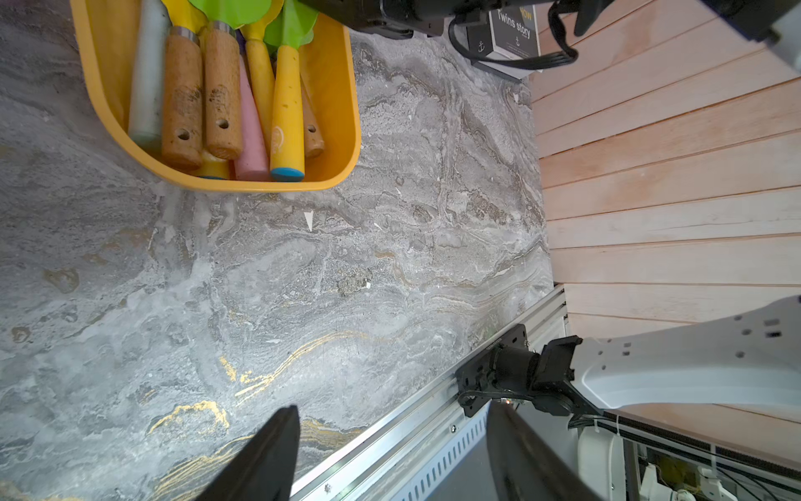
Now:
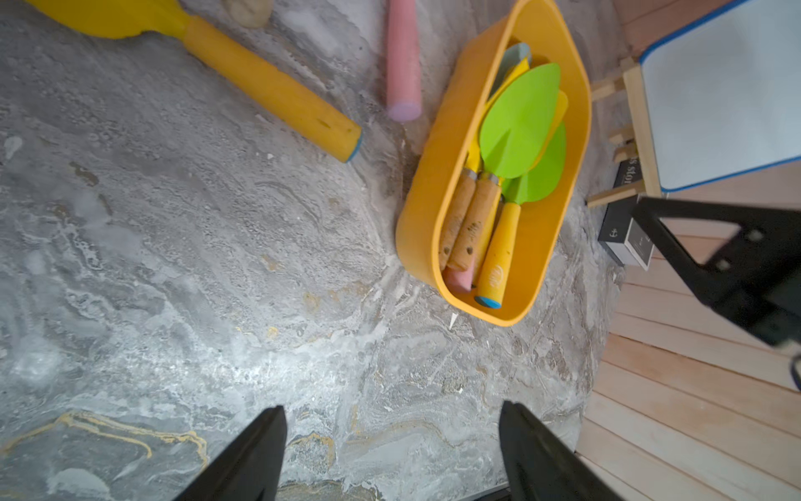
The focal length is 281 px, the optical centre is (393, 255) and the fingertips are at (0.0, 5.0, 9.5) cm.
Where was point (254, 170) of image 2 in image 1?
out of view
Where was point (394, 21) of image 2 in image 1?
out of view
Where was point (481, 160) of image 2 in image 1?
[197, 11]
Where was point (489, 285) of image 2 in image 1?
[273, 154]
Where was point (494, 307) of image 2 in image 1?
[298, 175]
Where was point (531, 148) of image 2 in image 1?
out of view
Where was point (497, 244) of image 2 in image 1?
[277, 104]
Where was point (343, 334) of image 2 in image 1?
[145, 293]
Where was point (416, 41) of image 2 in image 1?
out of view
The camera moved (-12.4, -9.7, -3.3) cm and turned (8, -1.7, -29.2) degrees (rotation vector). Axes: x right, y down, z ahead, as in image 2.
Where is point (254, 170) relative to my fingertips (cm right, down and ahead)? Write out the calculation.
Match in image 1: out of view, so can't triangulate
Depth: about 18.0 cm
Right of the camera: about -8.9 cm
Down from the camera: about -5.1 cm
Offset = (right, down, depth) - fingertips = (-8.9, -5.1, 18.0) - (0.0, 5.0, 9.5) = (-8.9, -10.1, 8.5) cm
Would the fingertips close on that exact spot? no
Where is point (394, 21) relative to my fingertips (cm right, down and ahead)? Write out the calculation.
Match in image 1: out of view, so can't triangulate
Depth: about 20.1 cm
Right of the camera: about 0.1 cm
Down from the camera: about -15.7 cm
Offset = (right, down, depth) - fingertips = (0.1, -15.7, 20.1) - (0.0, 5.0, 9.5) = (0.1, -20.7, 10.6) cm
Would the fingertips close on that exact spot? no
